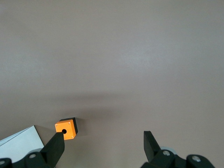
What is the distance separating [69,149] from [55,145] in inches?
24.15

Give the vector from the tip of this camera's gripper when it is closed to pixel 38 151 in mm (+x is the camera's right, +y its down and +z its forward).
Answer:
(-51, -3, -51)

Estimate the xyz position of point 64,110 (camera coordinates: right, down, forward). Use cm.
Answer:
(-22.8, 12.1, 64.3)

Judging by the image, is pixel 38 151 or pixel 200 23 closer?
pixel 38 151

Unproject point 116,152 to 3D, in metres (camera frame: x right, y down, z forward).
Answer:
(0.019, 0.327, 0.649)

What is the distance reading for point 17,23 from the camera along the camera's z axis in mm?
616

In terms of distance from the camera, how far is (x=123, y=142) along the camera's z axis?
64.2 cm

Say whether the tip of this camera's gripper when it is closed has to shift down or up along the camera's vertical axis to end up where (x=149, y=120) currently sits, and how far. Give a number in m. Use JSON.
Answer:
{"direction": "down", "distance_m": 0.107}

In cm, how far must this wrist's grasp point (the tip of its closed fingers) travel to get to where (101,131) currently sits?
50.8

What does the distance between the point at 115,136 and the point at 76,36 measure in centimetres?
49.4

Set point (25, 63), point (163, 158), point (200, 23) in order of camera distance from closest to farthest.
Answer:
point (163, 158), point (200, 23), point (25, 63)

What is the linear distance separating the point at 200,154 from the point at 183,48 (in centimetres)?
49.5

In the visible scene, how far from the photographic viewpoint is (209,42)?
575 millimetres

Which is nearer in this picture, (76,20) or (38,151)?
(38,151)

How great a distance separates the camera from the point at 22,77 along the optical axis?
25.16 inches

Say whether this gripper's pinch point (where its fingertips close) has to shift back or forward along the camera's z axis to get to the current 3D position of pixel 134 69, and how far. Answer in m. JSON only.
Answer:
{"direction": "forward", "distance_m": 0.442}

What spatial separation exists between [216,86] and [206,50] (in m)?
0.165

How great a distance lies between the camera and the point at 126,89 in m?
0.616

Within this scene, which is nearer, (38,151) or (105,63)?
(38,151)

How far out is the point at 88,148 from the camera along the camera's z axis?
655mm

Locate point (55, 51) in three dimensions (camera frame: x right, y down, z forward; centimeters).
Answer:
(-26.3, -15.1, 61.9)

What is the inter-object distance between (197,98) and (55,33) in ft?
2.308

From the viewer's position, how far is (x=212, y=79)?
0.589 m

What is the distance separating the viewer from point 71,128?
0.585m

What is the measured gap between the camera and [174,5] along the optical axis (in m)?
0.569

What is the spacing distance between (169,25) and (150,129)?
0.470m

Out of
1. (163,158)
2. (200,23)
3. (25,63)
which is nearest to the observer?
(163,158)
